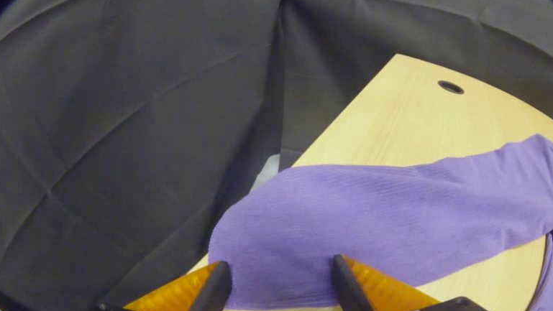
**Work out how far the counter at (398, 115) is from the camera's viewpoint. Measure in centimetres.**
about 29.2 centimetres

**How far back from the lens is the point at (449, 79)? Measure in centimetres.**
about 40.6 centimetres

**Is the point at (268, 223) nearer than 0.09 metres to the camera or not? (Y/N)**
N

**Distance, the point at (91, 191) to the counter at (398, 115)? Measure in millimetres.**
about 674 millimetres

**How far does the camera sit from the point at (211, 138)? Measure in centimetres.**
about 73.4 centimetres

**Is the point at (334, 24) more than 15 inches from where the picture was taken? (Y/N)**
Y

